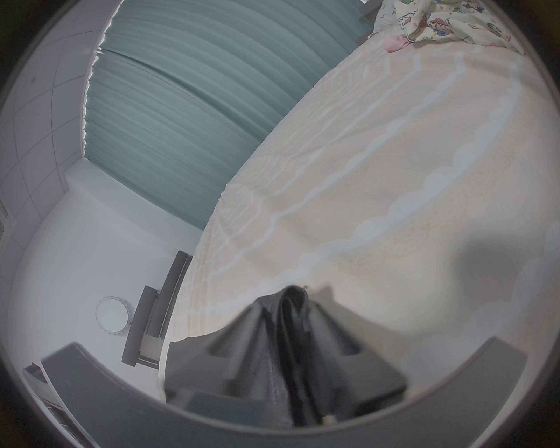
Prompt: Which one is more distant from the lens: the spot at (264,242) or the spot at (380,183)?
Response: The spot at (264,242).

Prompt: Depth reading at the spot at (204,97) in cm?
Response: 101.4 cm.

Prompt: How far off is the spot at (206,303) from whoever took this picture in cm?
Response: 24.1 cm.

